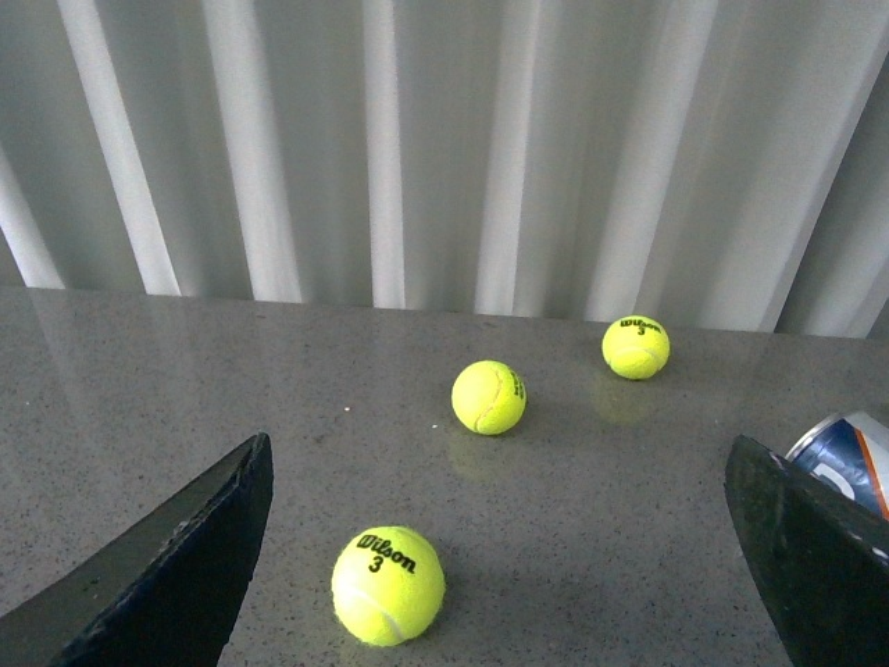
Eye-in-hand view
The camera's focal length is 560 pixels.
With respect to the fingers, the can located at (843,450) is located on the right.
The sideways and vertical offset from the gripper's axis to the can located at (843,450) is 21.8 centimeters to the right and 14.0 centimeters down.
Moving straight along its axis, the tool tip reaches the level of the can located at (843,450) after 16.1 centimeters.
